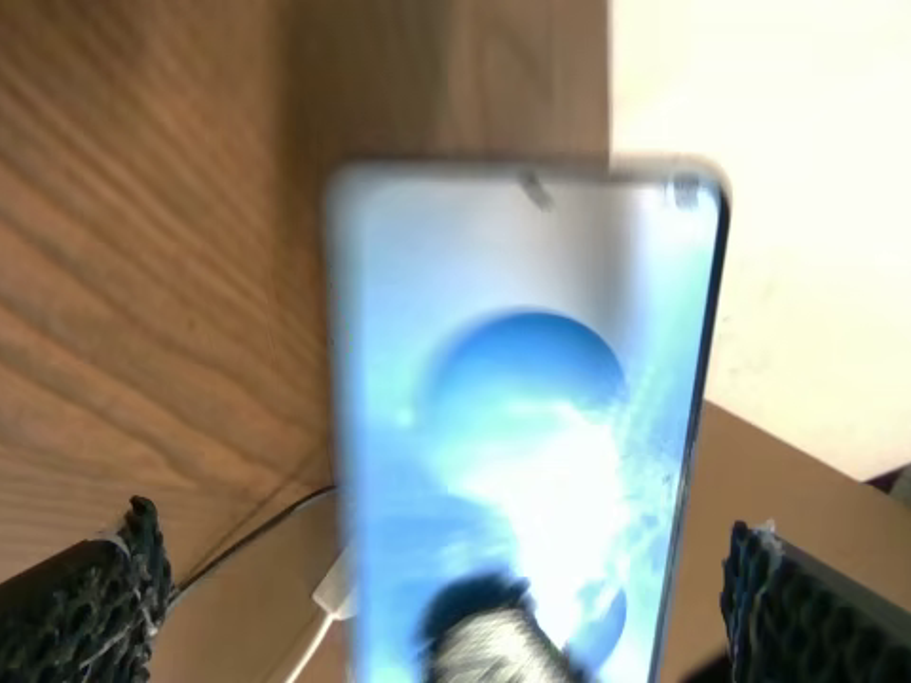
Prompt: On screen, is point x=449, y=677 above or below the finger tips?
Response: Below

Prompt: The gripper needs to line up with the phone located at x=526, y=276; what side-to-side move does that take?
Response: Right: 1.6 centimeters

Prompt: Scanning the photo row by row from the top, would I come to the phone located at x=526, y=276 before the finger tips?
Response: Yes

